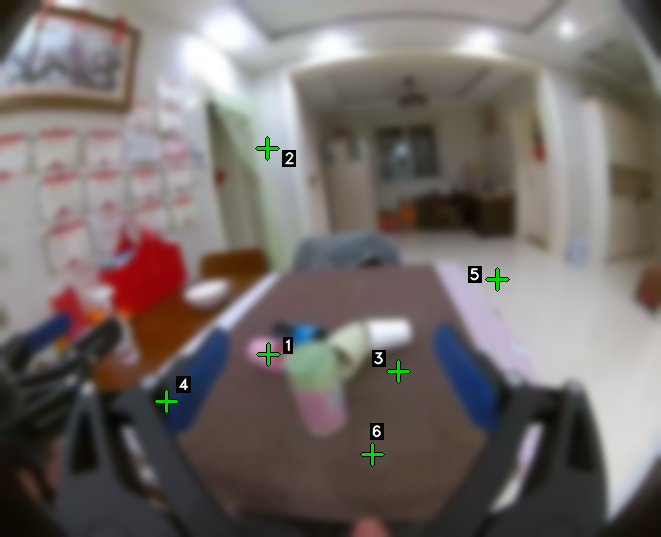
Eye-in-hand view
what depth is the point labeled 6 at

roughly 25.5 centimeters

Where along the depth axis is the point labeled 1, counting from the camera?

roughly 44.0 centimeters

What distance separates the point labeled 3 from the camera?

roughly 41.2 centimeters

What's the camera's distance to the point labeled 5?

roughly 219.0 centimeters

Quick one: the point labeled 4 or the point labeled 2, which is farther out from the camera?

the point labeled 2

